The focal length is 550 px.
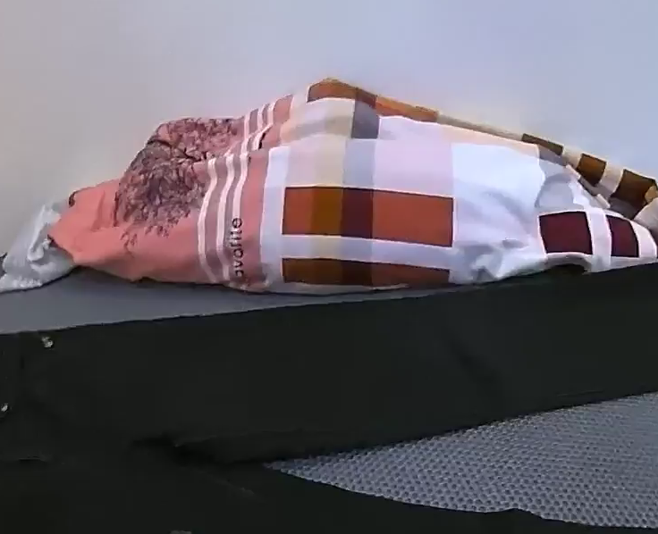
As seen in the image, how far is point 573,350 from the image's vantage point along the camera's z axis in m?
0.430

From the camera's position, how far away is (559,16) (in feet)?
1.845

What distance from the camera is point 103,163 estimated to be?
75.7 centimetres

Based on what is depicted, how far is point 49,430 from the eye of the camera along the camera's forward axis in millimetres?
394

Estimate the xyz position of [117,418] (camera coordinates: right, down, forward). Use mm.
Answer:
(-170, 109, 400)

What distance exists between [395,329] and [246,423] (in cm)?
16.3

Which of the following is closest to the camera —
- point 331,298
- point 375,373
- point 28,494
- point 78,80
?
point 28,494

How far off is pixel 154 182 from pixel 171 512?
39.4 centimetres

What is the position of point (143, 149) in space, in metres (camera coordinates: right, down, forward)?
(-0.235, -0.152, 0.656)

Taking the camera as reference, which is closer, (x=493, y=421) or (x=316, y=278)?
(x=493, y=421)

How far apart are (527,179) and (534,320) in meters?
0.167

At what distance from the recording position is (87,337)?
1.697ft

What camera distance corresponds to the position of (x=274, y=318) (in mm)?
510

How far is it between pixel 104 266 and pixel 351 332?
12.73 inches

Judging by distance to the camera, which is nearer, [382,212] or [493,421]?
[493,421]

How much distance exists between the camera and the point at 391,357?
44.1cm

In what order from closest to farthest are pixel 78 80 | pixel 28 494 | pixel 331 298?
pixel 28 494 < pixel 331 298 < pixel 78 80

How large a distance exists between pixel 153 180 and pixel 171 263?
0.108 m

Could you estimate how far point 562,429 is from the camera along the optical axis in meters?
0.349

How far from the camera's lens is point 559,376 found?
40.1 centimetres

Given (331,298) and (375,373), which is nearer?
(375,373)

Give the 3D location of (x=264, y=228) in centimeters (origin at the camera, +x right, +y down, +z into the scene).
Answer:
(-6.3, -3.8, 53.1)

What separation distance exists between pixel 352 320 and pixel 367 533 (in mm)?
232
